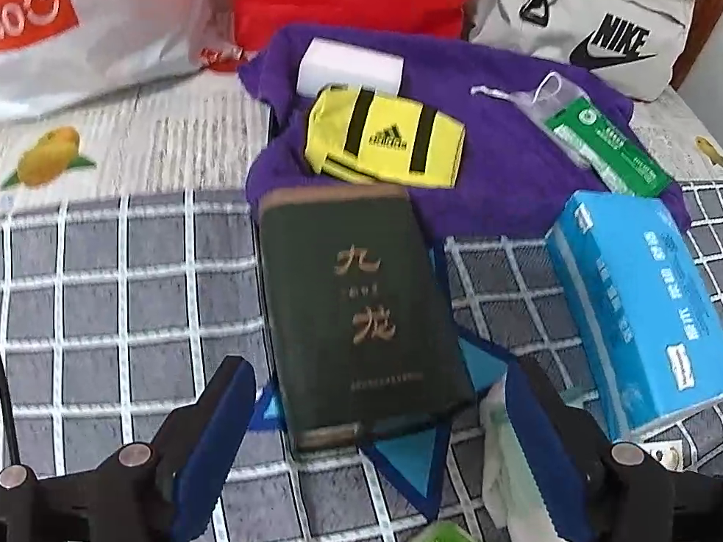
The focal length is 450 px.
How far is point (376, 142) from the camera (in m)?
0.312
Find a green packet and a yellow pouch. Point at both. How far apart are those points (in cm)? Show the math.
Green packet: at (618, 160), depth ≈ 36.1 cm
Yellow pouch: at (360, 134), depth ≈ 31.3 cm
Offset across the image ≈ 22.7 cm
Depth offset = 36.1 − 31.3 = 4.8 cm
Total distance = √(offset across the image² + depth offset²) = √(22.7² + 4.8²) = 23.2 cm
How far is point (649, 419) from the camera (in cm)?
20.2
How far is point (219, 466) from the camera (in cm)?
8.3
